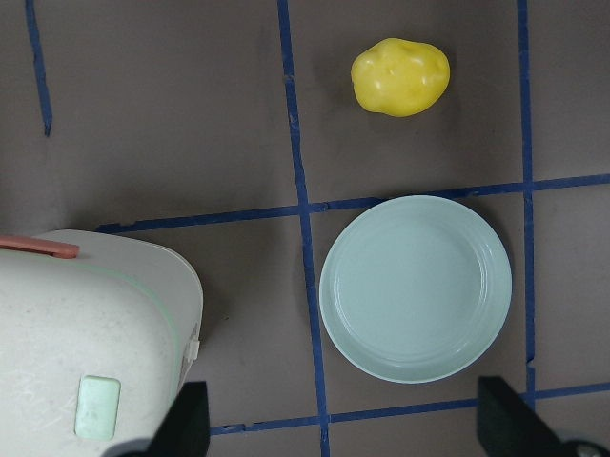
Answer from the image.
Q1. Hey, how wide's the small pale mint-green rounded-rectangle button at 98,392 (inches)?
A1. About 1.0 in, judging by the image.

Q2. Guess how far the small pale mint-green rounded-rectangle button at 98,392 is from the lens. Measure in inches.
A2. About 11.4 in from the camera.

